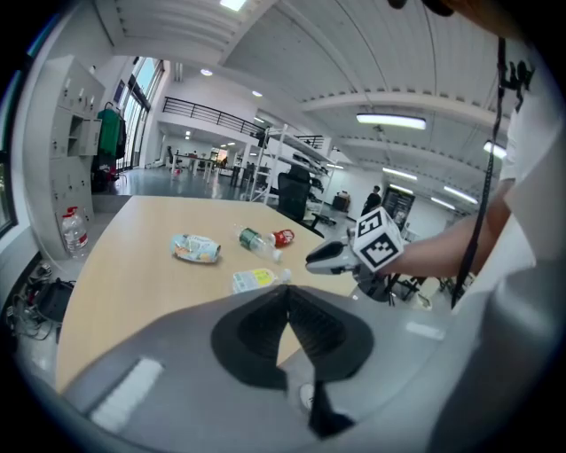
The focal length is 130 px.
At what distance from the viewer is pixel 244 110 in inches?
216.62

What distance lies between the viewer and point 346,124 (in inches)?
102.16

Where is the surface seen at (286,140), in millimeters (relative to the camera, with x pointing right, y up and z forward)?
(81, 1717, 2358)

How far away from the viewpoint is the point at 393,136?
86.58 inches

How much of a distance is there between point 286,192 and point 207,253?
1264 millimetres

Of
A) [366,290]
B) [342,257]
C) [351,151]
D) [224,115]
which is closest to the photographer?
[342,257]

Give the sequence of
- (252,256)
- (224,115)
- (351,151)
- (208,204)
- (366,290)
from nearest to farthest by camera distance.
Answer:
(252,256), (208,204), (366,290), (351,151), (224,115)

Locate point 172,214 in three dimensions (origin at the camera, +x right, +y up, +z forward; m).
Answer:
(-0.575, 0.056, 0.574)

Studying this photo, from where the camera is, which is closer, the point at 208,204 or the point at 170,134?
the point at 208,204

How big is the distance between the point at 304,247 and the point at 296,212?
1043 mm

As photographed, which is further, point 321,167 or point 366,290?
point 321,167

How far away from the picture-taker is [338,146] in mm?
3631

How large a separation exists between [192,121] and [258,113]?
152.14 inches

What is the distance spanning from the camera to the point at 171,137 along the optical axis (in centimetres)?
453.7

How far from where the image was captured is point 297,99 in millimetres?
2163

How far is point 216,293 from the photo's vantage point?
1.010 ft

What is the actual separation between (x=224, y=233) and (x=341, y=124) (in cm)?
376.8

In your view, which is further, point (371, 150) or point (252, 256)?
point (371, 150)

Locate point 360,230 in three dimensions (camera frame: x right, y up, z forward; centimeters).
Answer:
(15.2, -0.8, 23.8)

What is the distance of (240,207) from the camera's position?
38.43 inches

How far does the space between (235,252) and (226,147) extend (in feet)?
25.178

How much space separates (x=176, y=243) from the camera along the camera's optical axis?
36.0 cm

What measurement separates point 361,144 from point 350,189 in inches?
113.61
